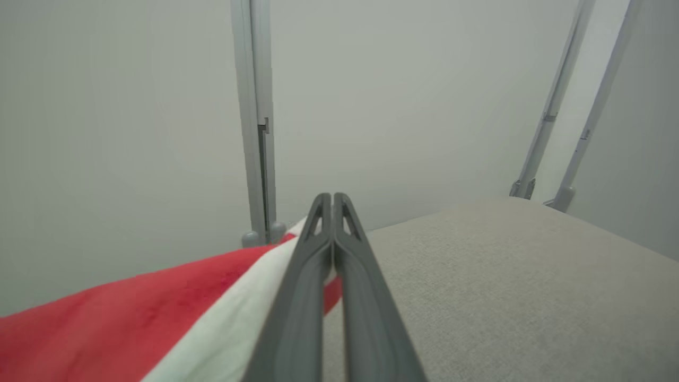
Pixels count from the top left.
By what amount is the point at column 395, row 125 deeper than the point at column 473, row 294, in inches? Digits only.
Answer:
15.0
Kindly provide the distance between the point at column 395, row 125 and the point at column 591, row 132. Measure in inches. Digits only.
Answer:
28.4
Give an estimate of the distance between the point at column 377, row 17 and the point at column 585, row 367. Measure in inches. Digits only.
Answer:
24.9
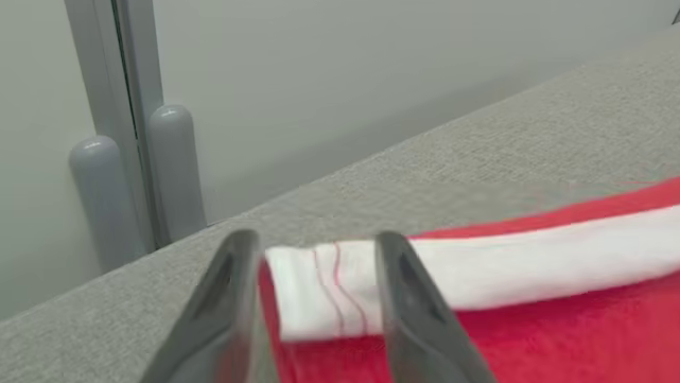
Kindly provide the distance between the point at column 97, row 170 and the point at column 87, row 191. Measure in inches. Digits only.
Answer:
0.9
Give an estimate of the distance between the point at column 98, row 250 and the point at column 590, row 3. Measure in inches. Digits only.
Answer:
25.8
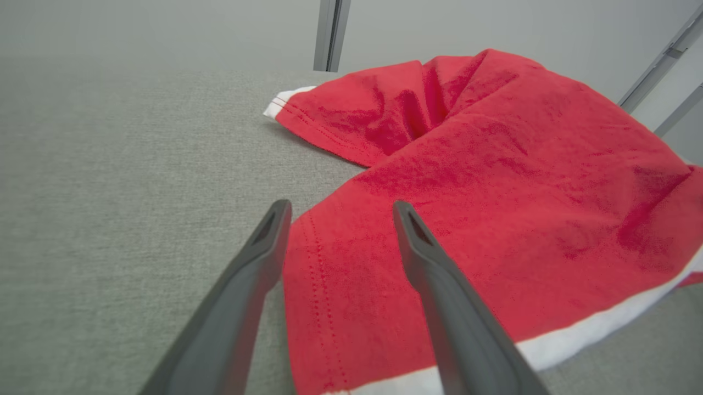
Kindly provide the distance between the point at column 544, row 346 and the point at column 124, row 263. Measure in inches. Digits only.
Answer:
8.0
Give an estimate of the distance between the point at column 511, row 199 and the point at column 462, row 323. Measure in inches. Digits only.
Answer:
5.5
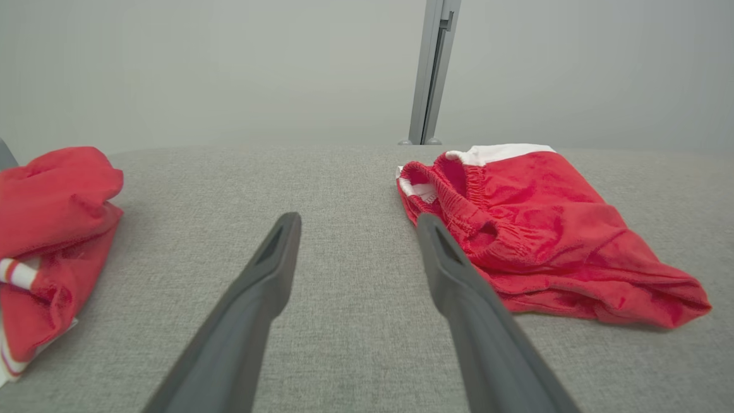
Kindly provide the distance between the point at column 705, row 390 and the point at column 210, row 291. Measure in inches. Digits only.
Answer:
11.9
Give an estimate of the distance between the point at column 38, row 348 and the point at column 260, row 138. Measure in inches. Digits only.
Answer:
23.0
